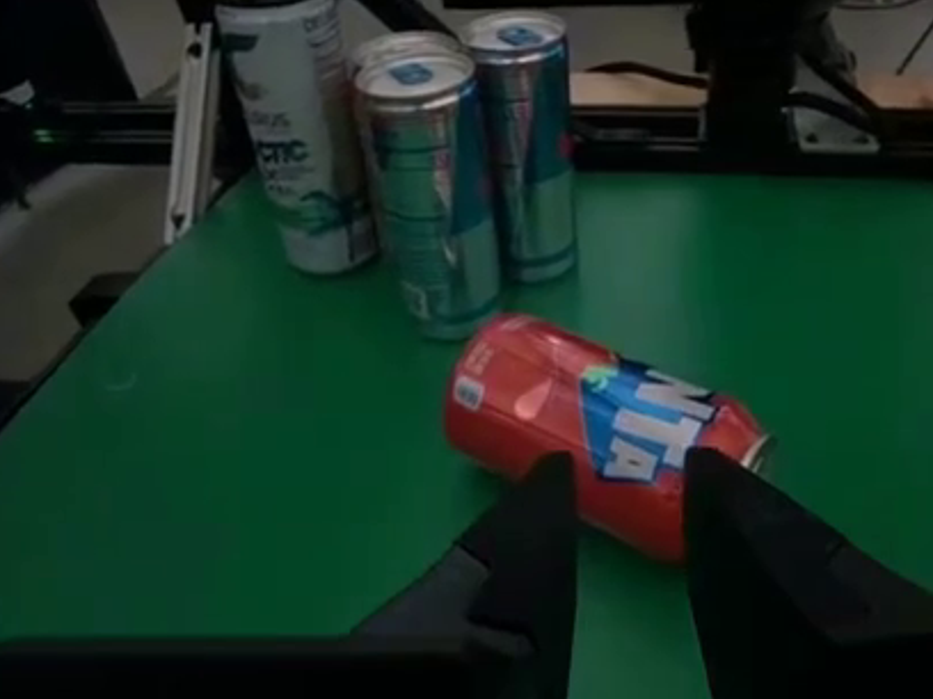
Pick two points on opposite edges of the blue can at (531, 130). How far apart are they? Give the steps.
True size ≈ 13.9 cm
Edges: (510, 13), (558, 276)
Size in the image = √((558 - 510)² + (276 - 13)²) = 267 px
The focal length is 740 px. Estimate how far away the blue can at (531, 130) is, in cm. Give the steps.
Distance from the camera = focal length · true size / size in the image = 740 · 13.9 / 267 = 38.5 cm
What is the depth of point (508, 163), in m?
0.377
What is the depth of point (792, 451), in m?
0.321
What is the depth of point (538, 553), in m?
0.072
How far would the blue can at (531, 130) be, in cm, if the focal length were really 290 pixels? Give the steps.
Distance from the camera = focal length · true size / size in the image = 290 · 13.9 / 267 = 15.1 cm
